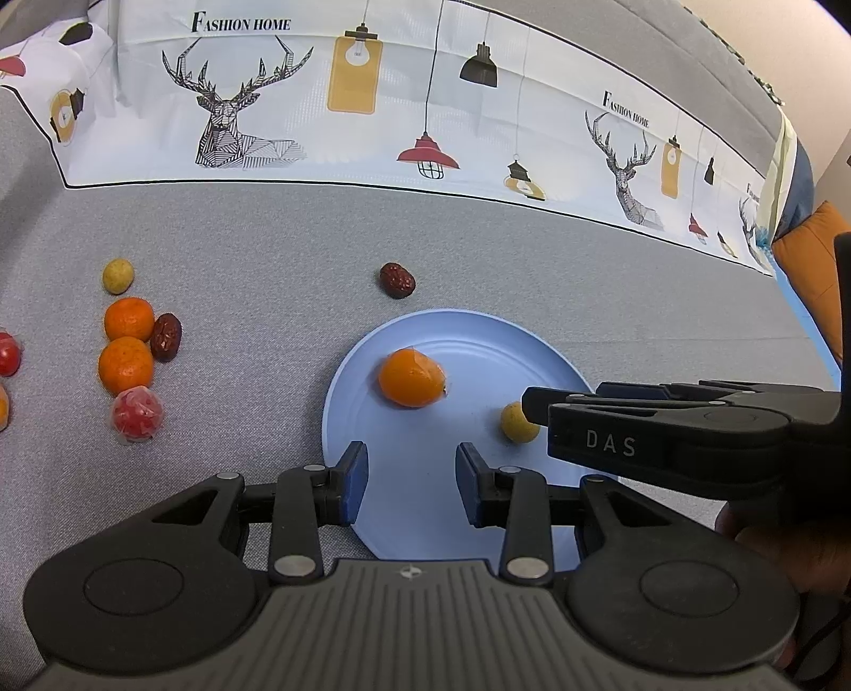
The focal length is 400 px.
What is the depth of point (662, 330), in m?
0.404
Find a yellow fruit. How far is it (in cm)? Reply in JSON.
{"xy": [515, 426], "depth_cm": 24.7}
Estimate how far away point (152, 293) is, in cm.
24.6
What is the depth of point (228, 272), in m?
0.278
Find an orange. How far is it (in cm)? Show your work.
Location: (412, 380)
Edge pixels: (383, 364), (441, 396)
Apparent size = √((441 - 383)² + (396 - 364)²) = 66 px
Actual size ≈ 4.0 cm
Depth = focal length × actual size / apparent size = 400 × 4.0 / 66 = 24.2 cm
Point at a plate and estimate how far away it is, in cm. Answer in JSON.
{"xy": [412, 516], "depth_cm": 21.0}
